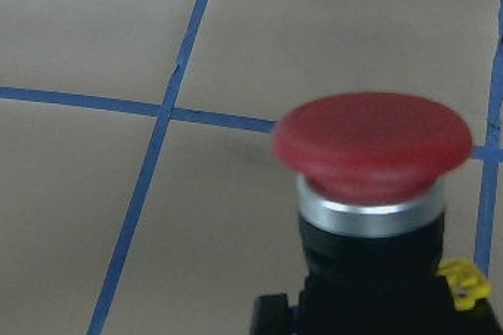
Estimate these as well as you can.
the red cap_width: 0.04 m
the red cap observed depth: 0.12 m
